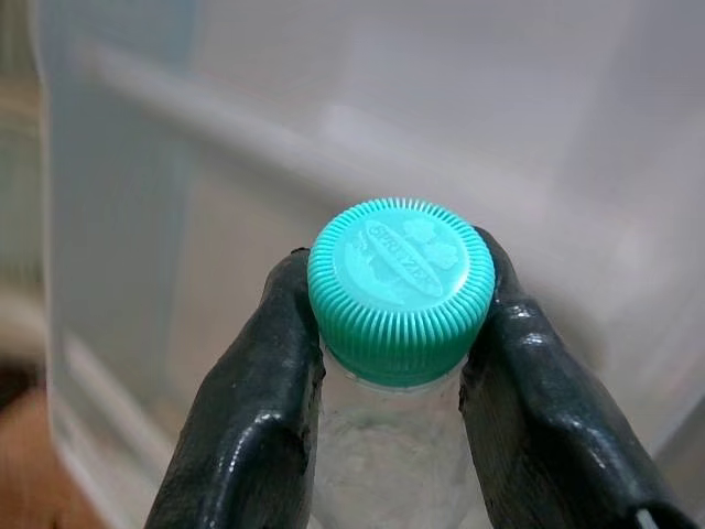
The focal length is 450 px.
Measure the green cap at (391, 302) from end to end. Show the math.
Physical size: about 3.5 cm
Edges: (366, 379), (425, 202)
Size in the image = sqrt((425 - 366)^2 + (379 - 202)^2) = 187 px
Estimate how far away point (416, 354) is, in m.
0.070
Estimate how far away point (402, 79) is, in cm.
21.0
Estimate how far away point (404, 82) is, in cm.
20.9
